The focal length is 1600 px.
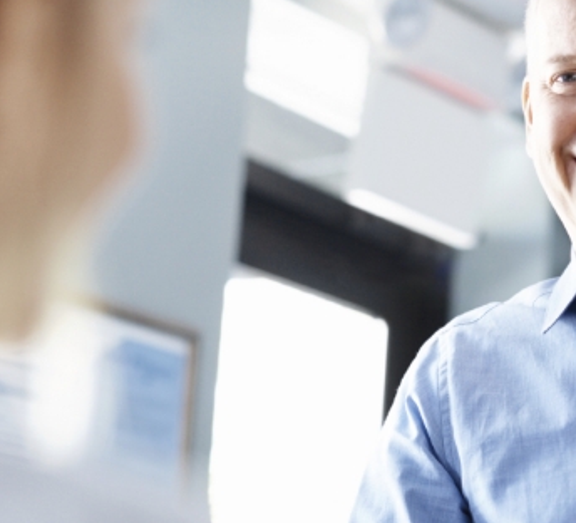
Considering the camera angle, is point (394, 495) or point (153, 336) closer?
point (394, 495)

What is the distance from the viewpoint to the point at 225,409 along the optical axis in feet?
14.4

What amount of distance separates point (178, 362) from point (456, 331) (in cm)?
210

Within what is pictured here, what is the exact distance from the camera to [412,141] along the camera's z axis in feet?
13.2

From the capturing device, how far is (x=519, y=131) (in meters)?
4.80

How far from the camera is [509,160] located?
494 cm

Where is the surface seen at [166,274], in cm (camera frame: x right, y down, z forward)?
(-28, 3, 367)

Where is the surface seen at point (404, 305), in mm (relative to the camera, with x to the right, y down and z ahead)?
(357, 136, 4880)

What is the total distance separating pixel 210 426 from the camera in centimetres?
372

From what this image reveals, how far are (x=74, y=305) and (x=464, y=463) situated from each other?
0.95m

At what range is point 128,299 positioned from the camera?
3584mm

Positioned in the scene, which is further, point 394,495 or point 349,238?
point 349,238

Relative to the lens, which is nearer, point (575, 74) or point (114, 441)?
point (575, 74)

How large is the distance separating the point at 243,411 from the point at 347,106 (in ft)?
2.95

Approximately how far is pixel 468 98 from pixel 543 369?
266 cm

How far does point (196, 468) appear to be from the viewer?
3639mm

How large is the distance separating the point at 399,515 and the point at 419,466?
0.23ft

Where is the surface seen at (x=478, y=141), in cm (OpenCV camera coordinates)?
(50, -32, 420)

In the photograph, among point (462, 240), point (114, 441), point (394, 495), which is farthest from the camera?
point (462, 240)

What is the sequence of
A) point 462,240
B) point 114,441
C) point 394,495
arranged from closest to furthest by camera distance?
point 394,495, point 114,441, point 462,240

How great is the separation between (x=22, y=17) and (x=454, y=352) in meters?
1.10

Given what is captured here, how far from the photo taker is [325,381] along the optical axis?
4.70m

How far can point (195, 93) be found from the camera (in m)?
3.77
